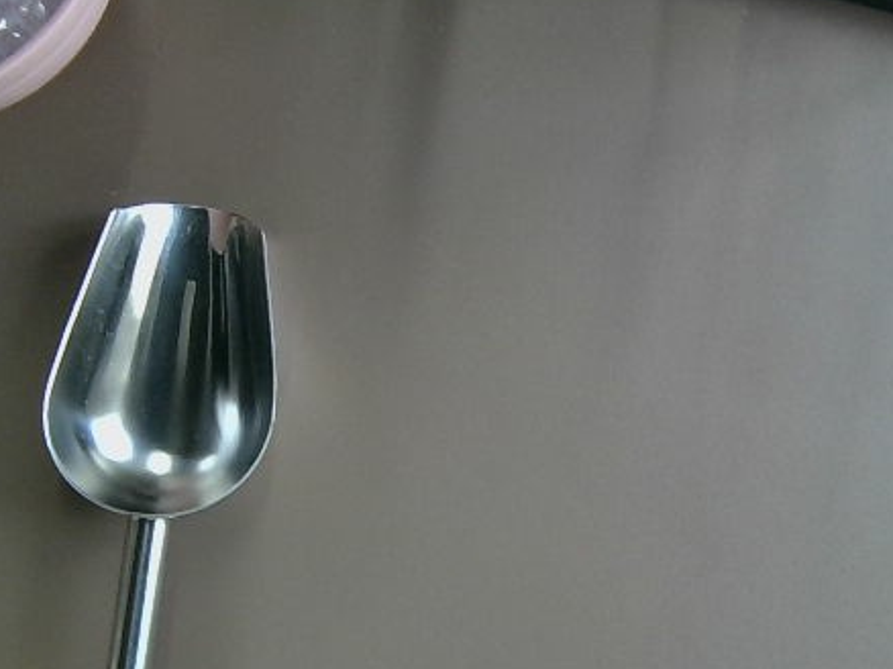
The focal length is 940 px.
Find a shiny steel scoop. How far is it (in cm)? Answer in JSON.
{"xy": [164, 364], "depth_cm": 42.4}
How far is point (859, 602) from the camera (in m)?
0.472
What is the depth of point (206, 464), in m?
0.420
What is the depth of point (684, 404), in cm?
46.3
